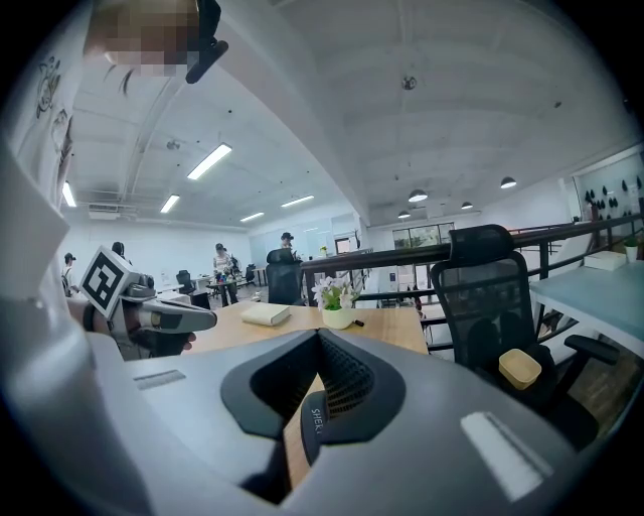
Which one is deeper in the image, the spot at pixel (386, 120) or the spot at pixel (316, 288)? Answer: spot at pixel (386, 120)
Roughly how far is the spot at pixel (386, 120) from the spot at pixel (450, 217) in the actual scene in m? Answer: 4.78
At what distance from the camera does the spot at pixel (432, 235) appear in m? Answer: 5.18
